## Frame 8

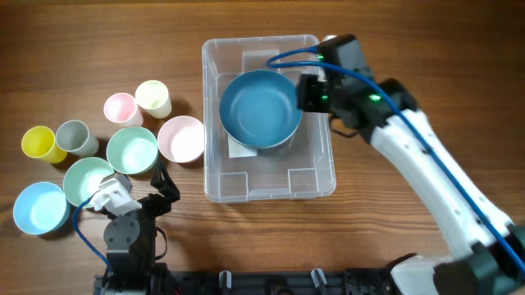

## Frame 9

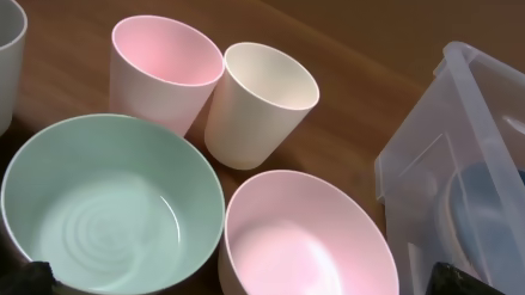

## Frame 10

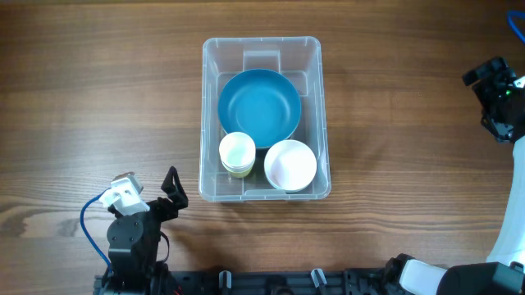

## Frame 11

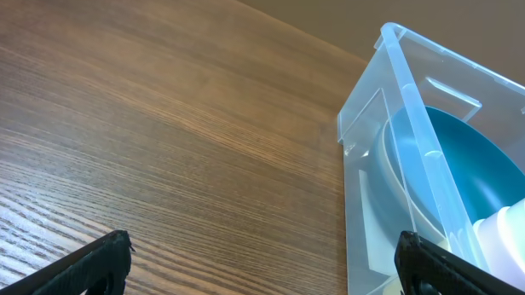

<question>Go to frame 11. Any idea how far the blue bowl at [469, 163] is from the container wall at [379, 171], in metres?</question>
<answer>roughly 0.168 metres</answer>
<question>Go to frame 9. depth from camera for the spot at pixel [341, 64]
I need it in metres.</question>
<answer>Roughly 0.550 metres from the viewpoint.</answer>
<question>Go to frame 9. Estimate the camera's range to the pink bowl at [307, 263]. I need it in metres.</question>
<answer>The depth is 0.284 metres.</answer>
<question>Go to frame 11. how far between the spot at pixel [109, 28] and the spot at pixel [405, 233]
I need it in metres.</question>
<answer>roughly 0.404 metres</answer>
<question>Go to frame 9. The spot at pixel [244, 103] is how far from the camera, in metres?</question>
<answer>0.265 metres or so.</answer>
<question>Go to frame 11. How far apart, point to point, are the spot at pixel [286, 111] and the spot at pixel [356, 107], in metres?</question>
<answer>Close to 0.090 metres.</answer>
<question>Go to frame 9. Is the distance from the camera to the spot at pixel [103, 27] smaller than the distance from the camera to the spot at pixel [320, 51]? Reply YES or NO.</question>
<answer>YES.</answer>
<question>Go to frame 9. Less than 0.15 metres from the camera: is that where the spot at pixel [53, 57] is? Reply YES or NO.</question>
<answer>NO.</answer>
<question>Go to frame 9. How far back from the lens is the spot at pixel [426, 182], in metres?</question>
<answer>I'd estimate 0.308 metres.</answer>
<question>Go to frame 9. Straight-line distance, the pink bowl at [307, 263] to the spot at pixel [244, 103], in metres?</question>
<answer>Approximately 0.124 metres.</answer>
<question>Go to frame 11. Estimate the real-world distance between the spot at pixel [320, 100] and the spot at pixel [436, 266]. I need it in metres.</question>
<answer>I'd say 0.366 metres.</answer>
